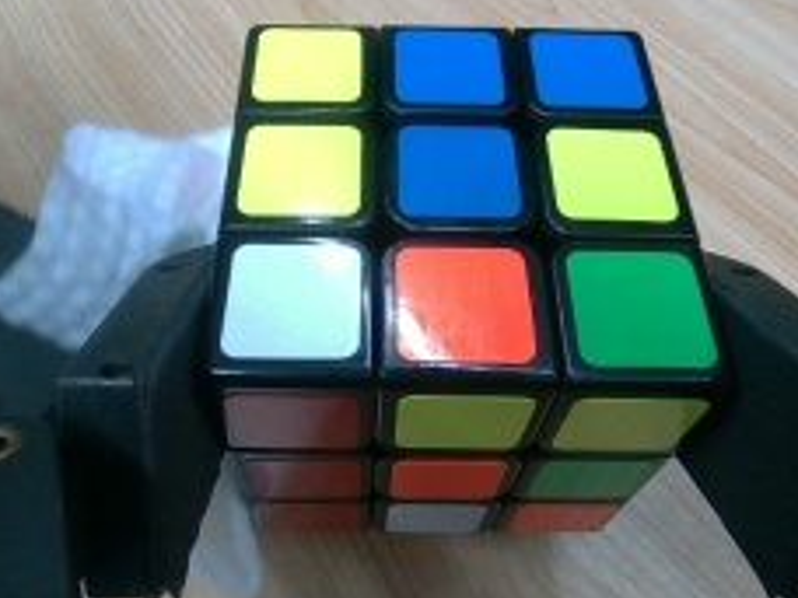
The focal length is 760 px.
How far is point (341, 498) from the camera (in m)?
0.098
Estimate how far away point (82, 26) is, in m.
0.227
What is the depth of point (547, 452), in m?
0.084
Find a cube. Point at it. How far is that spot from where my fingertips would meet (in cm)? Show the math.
Where the fingertips would meet: pixel (429, 327), depth ≈ 11.2 cm
Cube: pixel (453, 180), depth ≈ 8.2 cm
Forward = object depth - fingertip depth = 8.2 - 11.2 = -3.0 cm
Right of the fingertips ≈ 0.0 cm
Down from the fingertips ≈ -1.8 cm
Total distance = √(forward² + right² + down²) = √((-3.0)² + 0.0² + (-1.8)²) = 3.5 cm
